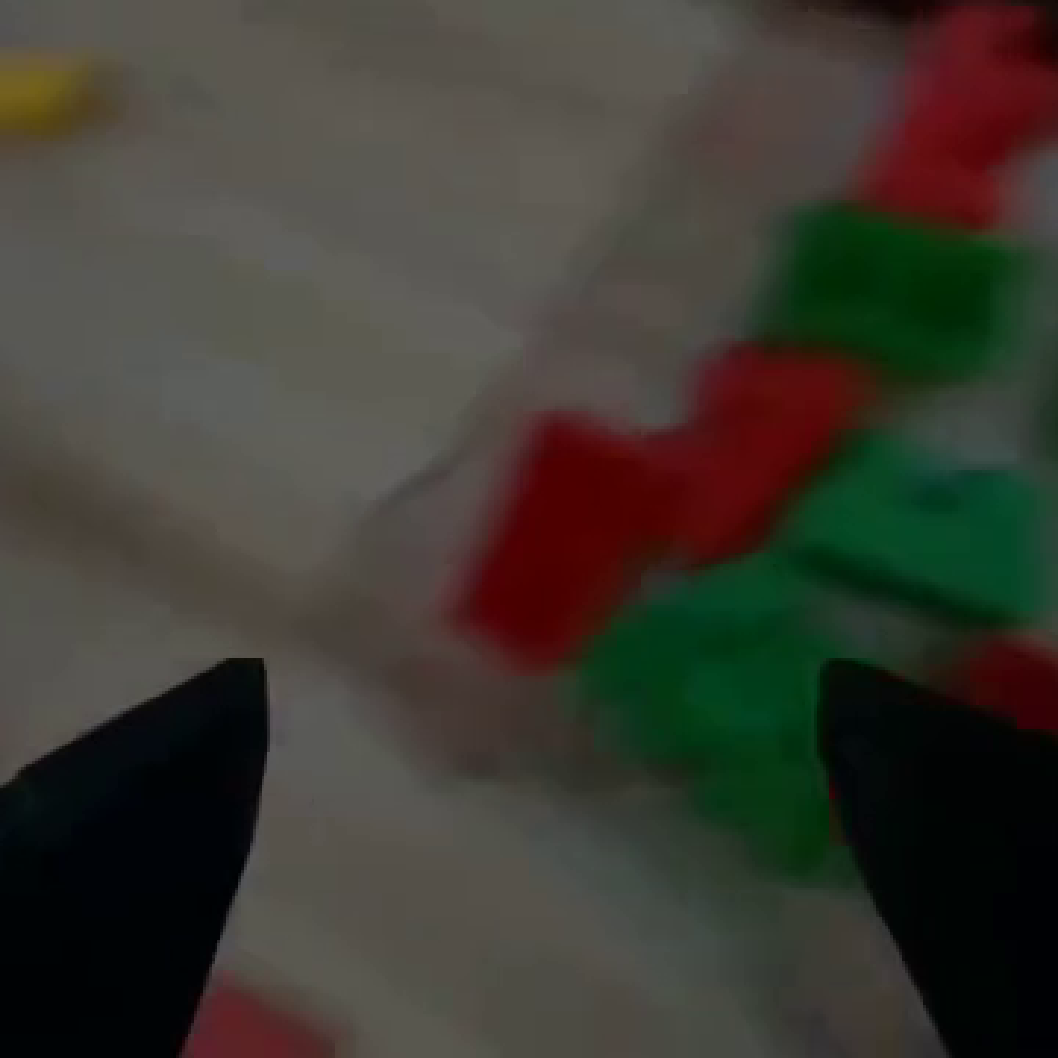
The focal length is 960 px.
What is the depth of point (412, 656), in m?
0.304
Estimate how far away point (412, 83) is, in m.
0.330
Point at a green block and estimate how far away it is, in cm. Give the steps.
Position in the image: (894, 292)
Opposite edges: (784, 266), (1015, 324)
Size in pixels = sqrt((1015 - 784)^2 + (324 - 266)^2) = 238 px
True size ≈ 6.1 cm
Distance from the camera = focal length * true size / size in pixels = 960 * 6.1 / 238 = 24.6 cm
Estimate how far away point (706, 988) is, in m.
0.274
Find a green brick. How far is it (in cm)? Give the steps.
Position in the image: (927, 530)
Opposite edges: (814, 490), (1049, 568)
Size in pixels = sqrt((1049 - 814)^2 + (568 - 490)^2) = 248 px
True size ≈ 6.2 cm
Distance from the camera = focal length * true size / size in pixels = 960 * 6.2 / 248 = 24.0 cm
